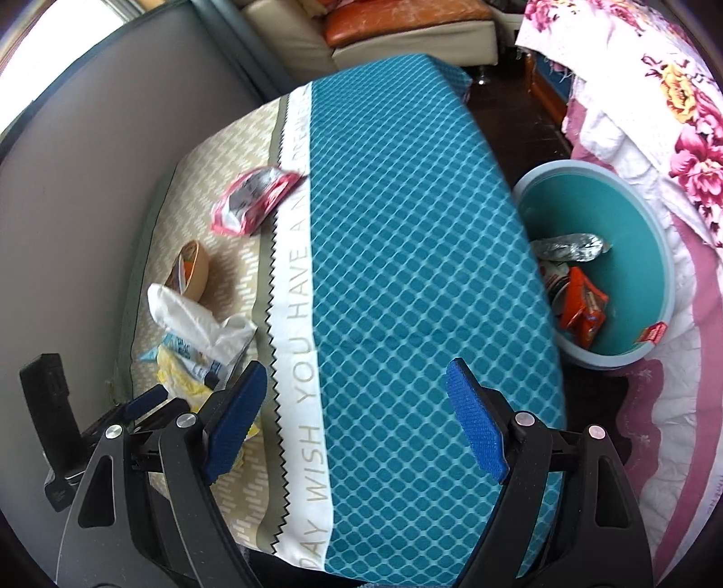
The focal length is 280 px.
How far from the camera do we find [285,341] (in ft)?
0.741

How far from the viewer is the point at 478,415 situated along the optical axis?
0.080m

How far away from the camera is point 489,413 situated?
0.075 meters

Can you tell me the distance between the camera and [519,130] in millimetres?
764

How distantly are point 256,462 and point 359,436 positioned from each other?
0.104 metres

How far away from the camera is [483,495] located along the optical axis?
136 mm

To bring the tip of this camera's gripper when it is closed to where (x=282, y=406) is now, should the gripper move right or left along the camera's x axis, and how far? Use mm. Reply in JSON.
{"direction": "left", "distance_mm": 62}

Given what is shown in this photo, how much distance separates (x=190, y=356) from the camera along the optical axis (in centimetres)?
22.5

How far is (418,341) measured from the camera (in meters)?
0.188

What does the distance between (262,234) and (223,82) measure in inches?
35.97

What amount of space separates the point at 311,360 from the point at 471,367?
0.120 m

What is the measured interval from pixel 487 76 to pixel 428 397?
131.1 cm

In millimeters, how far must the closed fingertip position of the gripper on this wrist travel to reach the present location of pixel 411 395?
70

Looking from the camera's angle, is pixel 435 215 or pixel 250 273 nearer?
pixel 435 215

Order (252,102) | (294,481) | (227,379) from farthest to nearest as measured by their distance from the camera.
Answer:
(252,102), (227,379), (294,481)

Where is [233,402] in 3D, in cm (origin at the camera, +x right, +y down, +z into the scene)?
(-4.1, 3.7, 8.2)

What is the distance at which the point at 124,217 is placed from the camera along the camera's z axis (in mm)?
420

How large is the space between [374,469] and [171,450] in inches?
6.06

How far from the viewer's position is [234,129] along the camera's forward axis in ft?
1.320

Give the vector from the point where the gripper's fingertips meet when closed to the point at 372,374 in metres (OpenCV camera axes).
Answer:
(0.010, 0.022, 0.063)

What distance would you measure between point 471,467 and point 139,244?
607 mm

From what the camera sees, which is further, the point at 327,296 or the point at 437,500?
the point at 327,296

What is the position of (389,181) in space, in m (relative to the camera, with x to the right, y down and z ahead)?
(0.030, -0.101, 0.241)

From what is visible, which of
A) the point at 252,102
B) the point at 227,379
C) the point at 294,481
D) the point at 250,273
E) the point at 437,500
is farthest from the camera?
the point at 252,102

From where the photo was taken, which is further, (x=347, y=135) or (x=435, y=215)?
(x=347, y=135)

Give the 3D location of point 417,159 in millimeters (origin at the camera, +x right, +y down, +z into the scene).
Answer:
(58, -125, 238)

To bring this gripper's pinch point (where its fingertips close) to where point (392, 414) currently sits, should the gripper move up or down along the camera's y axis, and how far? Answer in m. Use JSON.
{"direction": "down", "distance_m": 0.049}
